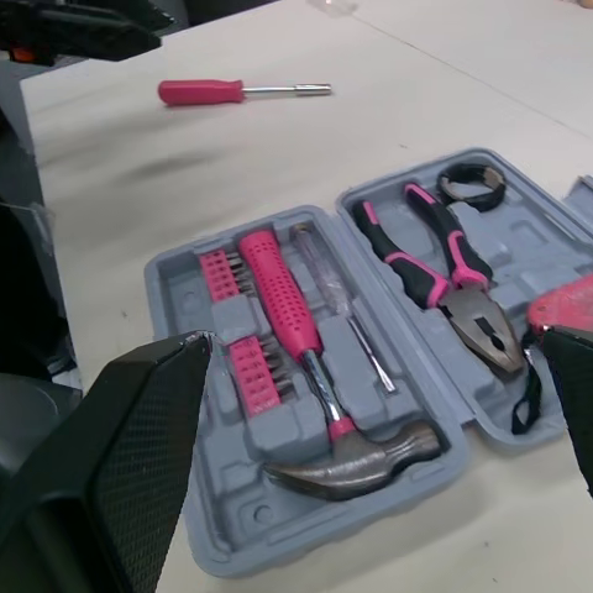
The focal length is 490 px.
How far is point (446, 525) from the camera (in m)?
0.20
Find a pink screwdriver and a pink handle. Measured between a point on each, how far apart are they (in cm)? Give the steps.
Pink screwdriver: pixel (173, 92), depth ≈ 48.4 cm
Pink handle: pixel (289, 314), depth ≈ 26.5 cm
Gap in the image plane ≈ 25.5 cm
Depth gap = 48.4 - 26.5 = 21.9 cm
Straight-line distance = sqrt(gap in the image plane^2 + depth gap^2) = sqrt(25.5^2 + 21.9^2) = 33.6 cm
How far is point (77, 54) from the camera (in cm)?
31.7
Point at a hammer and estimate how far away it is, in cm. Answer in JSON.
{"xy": [360, 466], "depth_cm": 20.7}
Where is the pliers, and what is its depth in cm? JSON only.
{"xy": [478, 320], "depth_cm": 25.1}
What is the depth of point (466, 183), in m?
0.33
